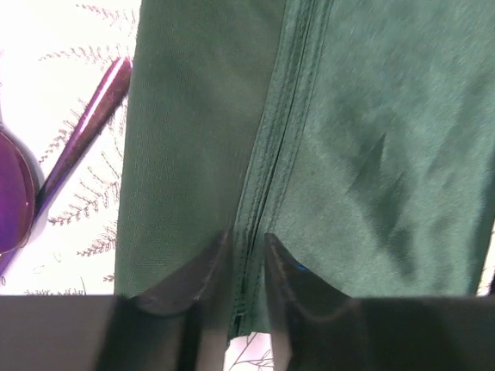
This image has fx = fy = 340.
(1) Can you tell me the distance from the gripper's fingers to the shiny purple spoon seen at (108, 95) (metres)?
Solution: 0.087
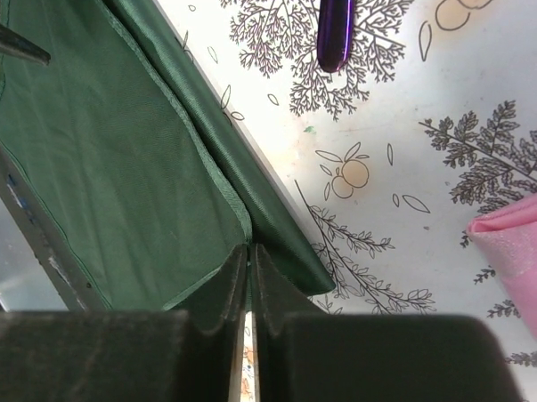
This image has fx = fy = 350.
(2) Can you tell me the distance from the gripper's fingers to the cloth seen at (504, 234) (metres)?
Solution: 0.091
